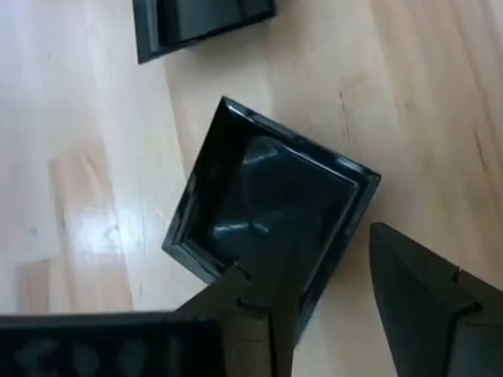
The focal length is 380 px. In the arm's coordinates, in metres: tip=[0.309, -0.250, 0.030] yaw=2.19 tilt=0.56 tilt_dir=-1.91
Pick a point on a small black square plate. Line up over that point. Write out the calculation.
Small black square plate: pixel (271, 181)
Spot straight below the gripper: (337, 237)
Error right in the picture ≈ -0.024 m
Error up in the picture ≈ 0.017 m
Picture right, in the arm's axes = (cos(yaw), sin(yaw)) = (cos(2.19), sin(2.19)) = (-0.580, 0.814)
Picture up, in the arm's axes = (-sin(yaw), cos(yaw)) = (-0.814, -0.580)
Move = error right * picture right + error up * picture up = -0.024 * (-0.580, 0.814) + 0.017 * (-0.814, -0.580) = (0.000, -0.029) m
Target = tip + move = (0.309, -0.250) + (0.000, -0.029) = (0.309, -0.279) m
Distance to move = sqrt(0.000^2 + (-0.029)^2) = 0.029 m
Lined up before moving (within 0.02 m)? 0.029 >= 0.02, so no
